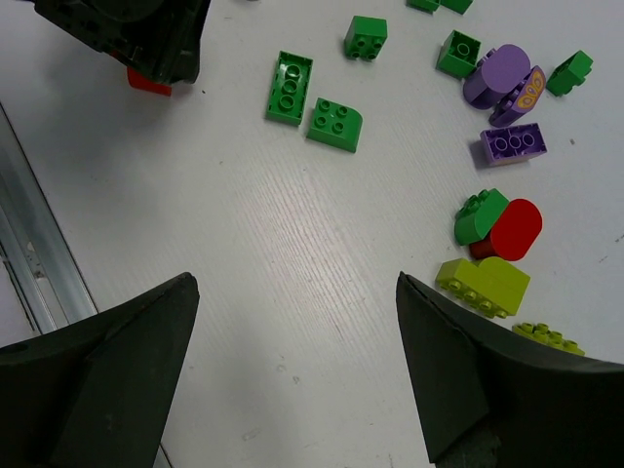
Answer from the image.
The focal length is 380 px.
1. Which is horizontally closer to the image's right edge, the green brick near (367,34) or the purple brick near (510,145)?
the purple brick
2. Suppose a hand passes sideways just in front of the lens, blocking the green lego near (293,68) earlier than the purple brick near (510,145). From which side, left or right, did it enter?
left
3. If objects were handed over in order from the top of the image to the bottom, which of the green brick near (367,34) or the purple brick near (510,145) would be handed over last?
the purple brick
